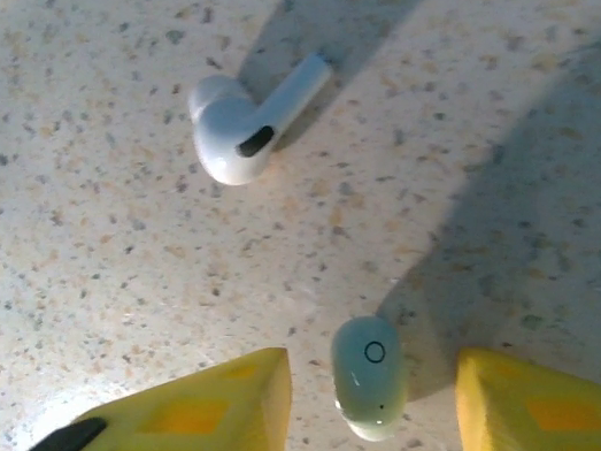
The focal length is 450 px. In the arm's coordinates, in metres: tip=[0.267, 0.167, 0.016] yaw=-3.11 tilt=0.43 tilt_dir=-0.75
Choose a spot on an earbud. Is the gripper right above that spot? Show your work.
Earbud: pixel (238, 132)
Spot straight below the gripper: (372, 370)
Gap right in the picture ~ -0.023 m
Gap up in the picture ~ 0.050 m
Picture right, in the arm's axes = (cos(yaw), sin(yaw)) = (cos(-3.11), sin(-3.11)) = (-1.000, -0.032)
Picture up, in the arm's axes = (-sin(yaw), cos(yaw)) = (0.032, -1.000)
Move = gap right * picture right + gap up * picture up = -0.023 * (-1.000, -0.032) + 0.050 * (0.032, -1.000) = (0.025, -0.049) m
Goal = tip + move = (0.267, 0.167) + (0.025, -0.049) = (0.292, 0.118) m
Length of the move = sqrt(0.025**2 + (-0.049)**2) = 0.055 m
Lined up (within 0.02 m)? 0.055 >= 0.02, so no
